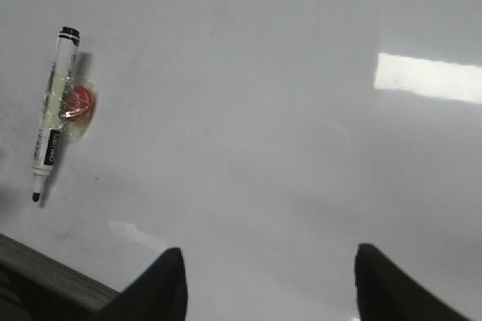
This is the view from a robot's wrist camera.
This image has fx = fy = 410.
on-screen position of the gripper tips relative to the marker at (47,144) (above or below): below
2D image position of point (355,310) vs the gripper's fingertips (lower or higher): lower
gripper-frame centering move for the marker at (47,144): left by 0.180 m and down by 0.033 m
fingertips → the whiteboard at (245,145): 0.194 m
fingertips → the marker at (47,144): 0.290 m
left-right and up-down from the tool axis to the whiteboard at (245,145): left by 0.019 m and down by 0.024 m
